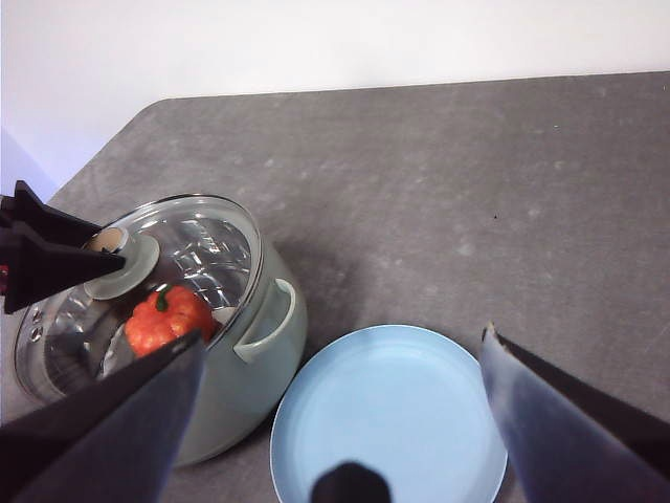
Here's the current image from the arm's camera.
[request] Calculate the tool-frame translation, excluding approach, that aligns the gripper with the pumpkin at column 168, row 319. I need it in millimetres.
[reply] 164 to the left, then 148 down
